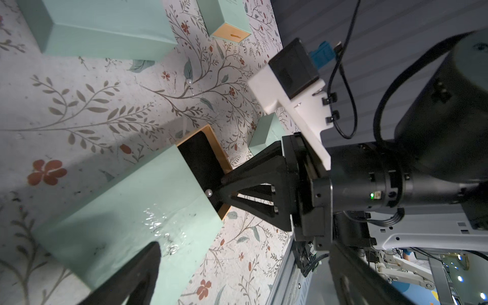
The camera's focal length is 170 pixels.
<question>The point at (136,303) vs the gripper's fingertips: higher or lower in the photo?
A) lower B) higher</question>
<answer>A</answer>
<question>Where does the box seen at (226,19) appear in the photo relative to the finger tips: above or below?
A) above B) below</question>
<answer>A</answer>
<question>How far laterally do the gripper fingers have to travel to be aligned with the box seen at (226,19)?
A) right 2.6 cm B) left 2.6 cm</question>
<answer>B</answer>
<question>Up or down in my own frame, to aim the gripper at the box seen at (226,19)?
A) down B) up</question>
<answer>B</answer>
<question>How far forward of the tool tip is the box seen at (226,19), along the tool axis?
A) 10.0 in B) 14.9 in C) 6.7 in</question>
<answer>A</answer>
